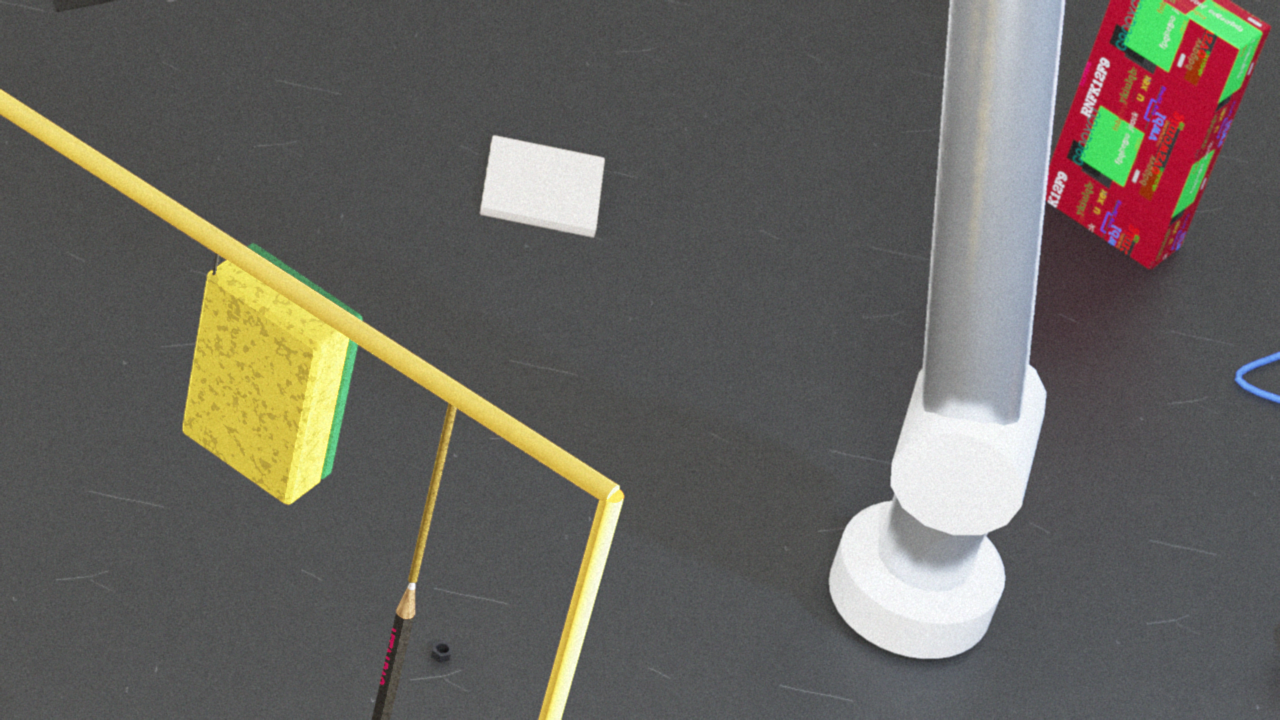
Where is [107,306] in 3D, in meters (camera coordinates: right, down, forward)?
(-0.290, -0.029, 1.844)

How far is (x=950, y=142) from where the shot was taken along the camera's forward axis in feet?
5.216

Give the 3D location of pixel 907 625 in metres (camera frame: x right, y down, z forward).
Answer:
(0.139, 0.138, 1.753)

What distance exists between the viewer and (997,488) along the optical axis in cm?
169.0

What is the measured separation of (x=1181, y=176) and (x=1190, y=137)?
0.028 meters

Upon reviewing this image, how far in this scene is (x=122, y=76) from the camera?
1991mm

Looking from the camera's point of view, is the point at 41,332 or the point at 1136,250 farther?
the point at 1136,250

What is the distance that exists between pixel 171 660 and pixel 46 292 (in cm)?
27.1

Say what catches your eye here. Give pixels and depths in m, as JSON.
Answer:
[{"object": "nut", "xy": [443, 647], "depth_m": 1.708}, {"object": "sponge", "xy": [268, 381], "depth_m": 1.263}]

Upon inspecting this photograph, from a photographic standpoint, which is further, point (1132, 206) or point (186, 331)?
point (1132, 206)

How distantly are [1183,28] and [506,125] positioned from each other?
405 millimetres

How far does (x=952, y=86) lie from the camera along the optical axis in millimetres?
1571

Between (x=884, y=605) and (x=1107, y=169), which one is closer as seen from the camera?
(x=884, y=605)

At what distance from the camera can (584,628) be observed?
123.2 cm

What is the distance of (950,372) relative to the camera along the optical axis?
1668mm

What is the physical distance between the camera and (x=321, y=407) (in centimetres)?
126.8

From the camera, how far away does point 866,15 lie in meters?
2.189

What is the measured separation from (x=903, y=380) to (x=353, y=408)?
1.064 ft
